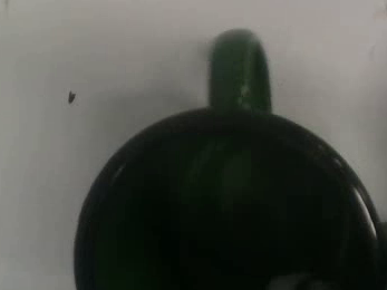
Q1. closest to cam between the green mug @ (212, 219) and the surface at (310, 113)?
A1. The green mug @ (212, 219)

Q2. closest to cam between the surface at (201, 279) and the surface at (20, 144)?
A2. The surface at (201, 279)

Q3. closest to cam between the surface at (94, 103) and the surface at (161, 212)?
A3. The surface at (161, 212)

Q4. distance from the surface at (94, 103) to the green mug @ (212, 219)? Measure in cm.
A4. 8.3 cm

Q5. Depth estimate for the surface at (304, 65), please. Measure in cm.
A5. 24.3 cm

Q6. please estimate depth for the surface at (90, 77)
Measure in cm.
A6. 26.5 cm

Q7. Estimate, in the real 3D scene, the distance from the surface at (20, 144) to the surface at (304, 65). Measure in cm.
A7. 11.8 cm

